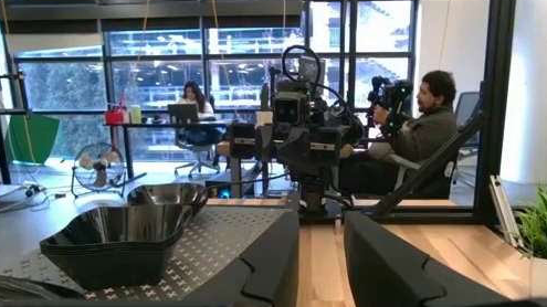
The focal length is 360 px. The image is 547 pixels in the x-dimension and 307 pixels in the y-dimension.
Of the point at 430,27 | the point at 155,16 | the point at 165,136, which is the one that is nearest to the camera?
the point at 430,27

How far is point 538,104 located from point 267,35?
2943mm

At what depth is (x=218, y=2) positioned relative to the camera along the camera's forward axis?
163.95 inches

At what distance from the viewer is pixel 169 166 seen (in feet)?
15.809

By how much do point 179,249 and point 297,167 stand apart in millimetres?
450

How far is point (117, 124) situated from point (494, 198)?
166.25 inches

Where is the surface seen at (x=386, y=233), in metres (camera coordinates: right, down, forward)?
(0.028, 0.020, 0.086)

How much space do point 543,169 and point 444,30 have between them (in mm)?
1764

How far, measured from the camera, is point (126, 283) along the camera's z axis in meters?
0.260

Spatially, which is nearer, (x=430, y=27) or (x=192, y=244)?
(x=192, y=244)

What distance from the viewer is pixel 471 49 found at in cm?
379.4

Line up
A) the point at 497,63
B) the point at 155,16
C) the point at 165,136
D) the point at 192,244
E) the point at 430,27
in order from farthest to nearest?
the point at 165,136 > the point at 155,16 > the point at 430,27 > the point at 497,63 > the point at 192,244

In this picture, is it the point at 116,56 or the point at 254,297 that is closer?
the point at 254,297

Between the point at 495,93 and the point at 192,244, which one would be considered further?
the point at 495,93

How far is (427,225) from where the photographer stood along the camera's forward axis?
71.6 cm

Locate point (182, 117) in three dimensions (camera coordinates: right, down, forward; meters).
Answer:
(-1.069, -0.421, 4.320)

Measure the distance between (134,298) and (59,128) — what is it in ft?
16.392

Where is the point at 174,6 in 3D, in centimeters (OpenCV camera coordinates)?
(-113.0, -167.9, 419.3)

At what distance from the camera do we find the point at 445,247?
61.0 centimetres

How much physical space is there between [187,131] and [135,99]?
71.1cm

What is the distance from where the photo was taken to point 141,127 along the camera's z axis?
4367 millimetres

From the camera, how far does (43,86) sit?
4.430 meters

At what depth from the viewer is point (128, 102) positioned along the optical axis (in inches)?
173.87
